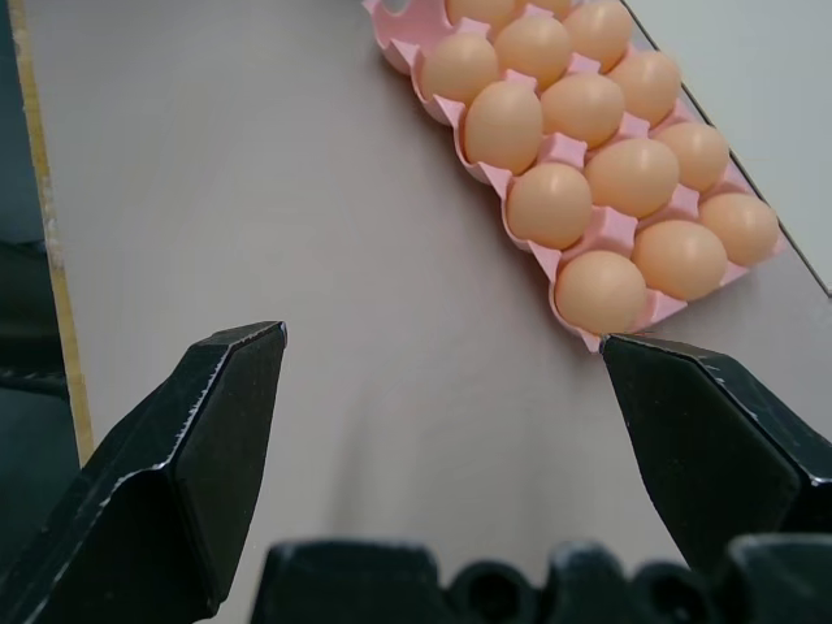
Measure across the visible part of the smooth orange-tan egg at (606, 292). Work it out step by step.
Real span ≈ 3.9 cm
Edges: (555, 292), (646, 292)
Span in the image = 646 - 555 = 91 px
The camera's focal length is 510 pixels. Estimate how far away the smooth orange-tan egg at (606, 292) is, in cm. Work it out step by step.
Distance from the camera = focal length × real span / span in the image = 510 × 3.9 / 91 = 21.9 cm
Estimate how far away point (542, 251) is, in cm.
23.3
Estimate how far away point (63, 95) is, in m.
0.266
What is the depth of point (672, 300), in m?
0.236
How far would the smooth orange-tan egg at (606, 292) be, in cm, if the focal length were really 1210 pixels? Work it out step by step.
Distance from the camera = focal length × real span / span in the image = 1210 × 3.9 / 91 = 51.9 cm
